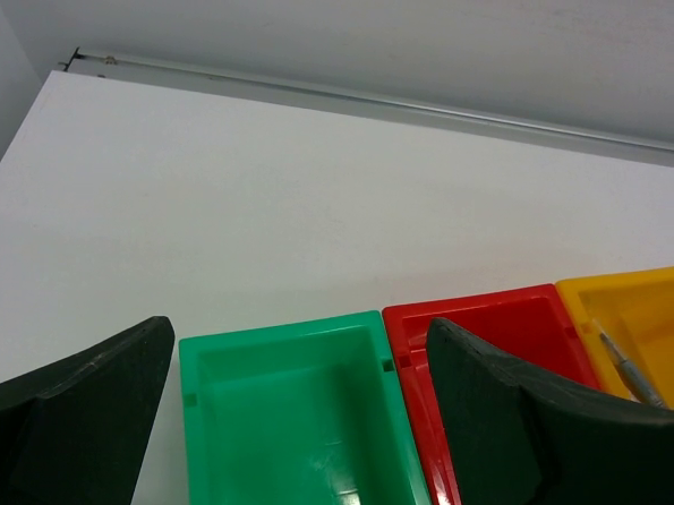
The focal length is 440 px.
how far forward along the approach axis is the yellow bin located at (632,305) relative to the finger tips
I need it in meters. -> About 0.117 meters, forward only.
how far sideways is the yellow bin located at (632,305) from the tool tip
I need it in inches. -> 10.0 inches to the right or so.
